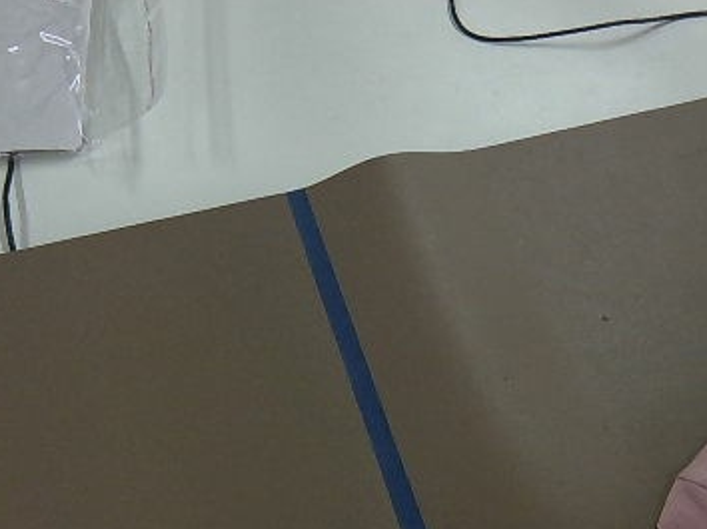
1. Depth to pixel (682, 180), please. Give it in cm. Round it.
49
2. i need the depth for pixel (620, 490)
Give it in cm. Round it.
39
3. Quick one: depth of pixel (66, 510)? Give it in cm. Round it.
38
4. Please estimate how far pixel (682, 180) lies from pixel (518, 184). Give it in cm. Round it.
9
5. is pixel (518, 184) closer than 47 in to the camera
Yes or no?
yes
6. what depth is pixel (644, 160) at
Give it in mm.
496
